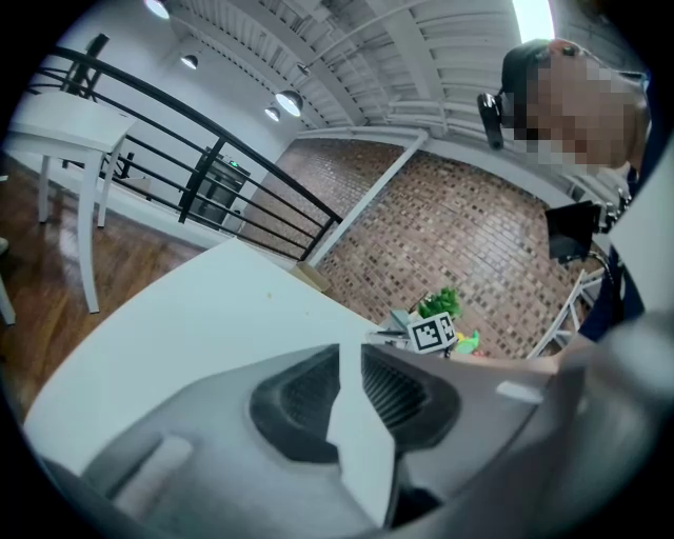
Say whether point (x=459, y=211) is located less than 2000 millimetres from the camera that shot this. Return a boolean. True
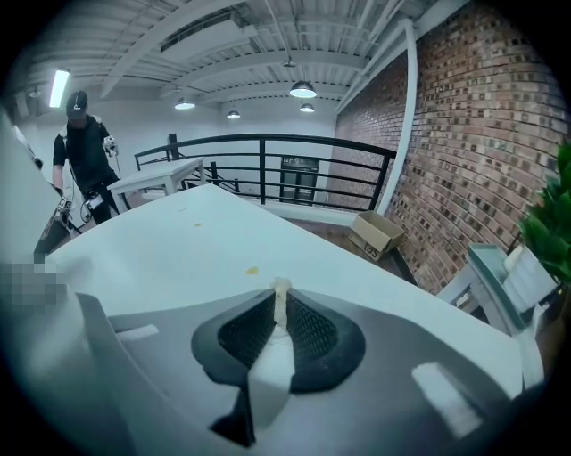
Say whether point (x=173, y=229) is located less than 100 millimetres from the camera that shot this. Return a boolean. False
